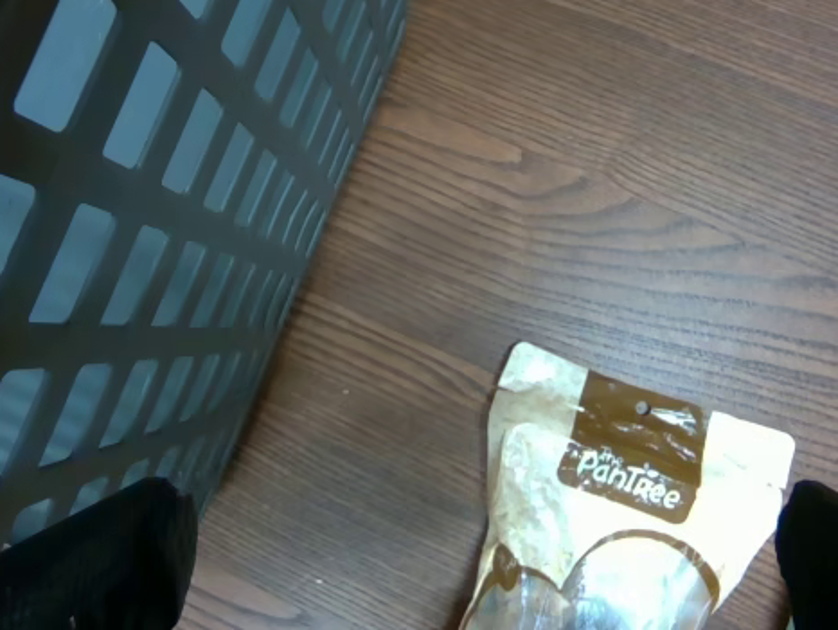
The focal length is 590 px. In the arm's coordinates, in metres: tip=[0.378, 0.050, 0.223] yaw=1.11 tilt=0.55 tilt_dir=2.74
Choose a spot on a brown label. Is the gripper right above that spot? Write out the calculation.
Brown label: at (633, 456)
Where the gripper would land: (478, 409)
Error right in the image ~ 0.081 m
Error up in the image ~ -0.021 m
Image right, in the arm's axes = (cos(yaw), sin(yaw)) = (cos(1.11), sin(1.11)) = (0.445, 0.896)
Image up, in the arm's axes = (-sin(yaw), cos(yaw)) = (-0.896, 0.445)
Move = error right * image right + error up * image up = 0.081 * (0.445, 0.896) + (-0.021) * (-0.896, 0.445) = (0.055, 0.063) m
Target = tip + move = (0.378, 0.050) + (0.055, 0.063) = (0.433, 0.113) m
Distance to move = sqrt(0.055**2 + 0.063**2) = 0.084 m
Lined up (within 0.02 m)? 0.084 >= 0.02, so no
